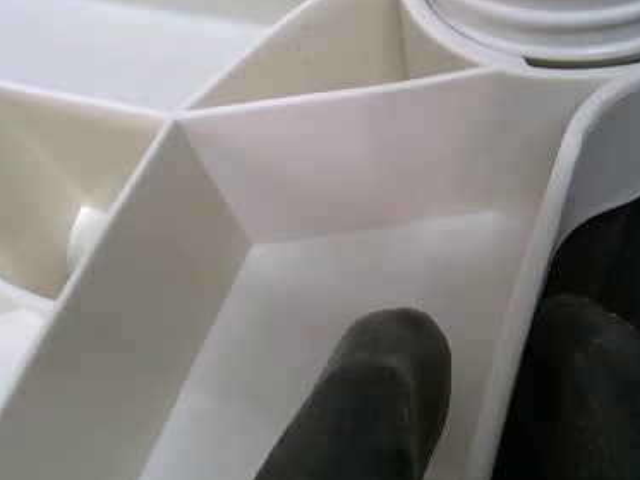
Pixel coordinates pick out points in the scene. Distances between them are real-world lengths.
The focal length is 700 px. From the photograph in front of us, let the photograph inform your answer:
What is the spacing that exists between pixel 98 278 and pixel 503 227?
0.234ft

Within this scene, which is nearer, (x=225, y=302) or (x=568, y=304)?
(x=568, y=304)

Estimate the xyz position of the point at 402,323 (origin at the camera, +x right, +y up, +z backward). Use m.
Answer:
(0.011, -0.011, -0.094)

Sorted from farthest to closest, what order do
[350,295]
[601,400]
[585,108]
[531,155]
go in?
[350,295], [531,155], [585,108], [601,400]

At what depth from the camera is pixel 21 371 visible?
9.8 centimetres

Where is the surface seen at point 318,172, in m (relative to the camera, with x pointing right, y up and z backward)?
(0.000, 0.012, -0.127)

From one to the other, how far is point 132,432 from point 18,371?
0.030 metres

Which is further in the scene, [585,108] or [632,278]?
[632,278]

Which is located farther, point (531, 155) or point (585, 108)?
point (531, 155)

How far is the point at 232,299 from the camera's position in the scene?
14.3 centimetres

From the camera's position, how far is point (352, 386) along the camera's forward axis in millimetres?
71

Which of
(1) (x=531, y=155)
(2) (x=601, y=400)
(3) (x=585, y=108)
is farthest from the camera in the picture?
(1) (x=531, y=155)

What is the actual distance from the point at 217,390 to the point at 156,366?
0.045ft

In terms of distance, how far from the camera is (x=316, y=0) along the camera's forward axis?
4.73 inches

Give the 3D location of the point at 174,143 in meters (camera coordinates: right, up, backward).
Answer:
(-0.024, 0.016, -0.121)

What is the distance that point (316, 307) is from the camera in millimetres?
137

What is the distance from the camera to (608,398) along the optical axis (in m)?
0.064

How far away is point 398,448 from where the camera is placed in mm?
64

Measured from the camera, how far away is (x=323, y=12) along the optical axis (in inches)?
4.77

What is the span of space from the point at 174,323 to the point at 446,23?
70 millimetres

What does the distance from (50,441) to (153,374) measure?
24 mm

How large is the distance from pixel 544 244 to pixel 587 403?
20 millimetres

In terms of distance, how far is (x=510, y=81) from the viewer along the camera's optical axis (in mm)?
98
